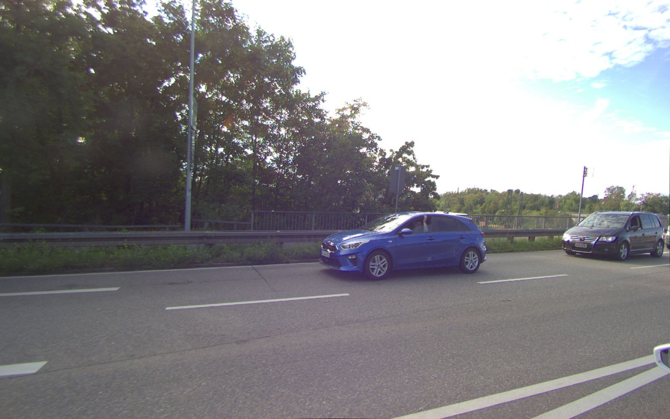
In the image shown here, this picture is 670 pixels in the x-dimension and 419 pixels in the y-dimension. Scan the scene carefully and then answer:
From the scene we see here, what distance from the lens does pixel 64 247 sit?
7953 mm

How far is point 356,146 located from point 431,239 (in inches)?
355

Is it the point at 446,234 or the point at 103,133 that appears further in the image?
the point at 103,133

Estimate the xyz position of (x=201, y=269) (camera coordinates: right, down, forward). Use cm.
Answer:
(-320, 129, 809)

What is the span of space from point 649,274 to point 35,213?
1878cm

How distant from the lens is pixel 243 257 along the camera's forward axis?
9095 mm

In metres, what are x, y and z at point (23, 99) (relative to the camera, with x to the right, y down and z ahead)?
(-9.38, -3.23, 10.27)

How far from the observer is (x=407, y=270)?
26.7 feet

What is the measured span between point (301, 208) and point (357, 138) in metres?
3.92

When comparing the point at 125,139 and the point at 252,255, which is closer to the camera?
the point at 252,255

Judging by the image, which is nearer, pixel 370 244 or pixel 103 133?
pixel 370 244

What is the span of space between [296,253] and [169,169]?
604 cm

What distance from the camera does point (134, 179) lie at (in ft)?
41.2

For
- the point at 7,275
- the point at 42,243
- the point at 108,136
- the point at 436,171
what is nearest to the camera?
the point at 7,275

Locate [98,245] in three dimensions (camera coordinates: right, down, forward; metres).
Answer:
(-5.83, 0.78, 8.37)

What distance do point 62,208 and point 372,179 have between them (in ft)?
40.2

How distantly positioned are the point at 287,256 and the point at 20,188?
9782 mm

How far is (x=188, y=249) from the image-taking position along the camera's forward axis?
876cm

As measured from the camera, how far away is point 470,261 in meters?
8.43

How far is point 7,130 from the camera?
32.4 feet

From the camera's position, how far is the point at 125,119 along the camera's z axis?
13042mm

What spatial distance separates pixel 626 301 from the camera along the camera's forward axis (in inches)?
232

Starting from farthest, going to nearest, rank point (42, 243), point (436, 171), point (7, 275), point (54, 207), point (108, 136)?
point (436, 171) > point (54, 207) > point (108, 136) > point (42, 243) > point (7, 275)
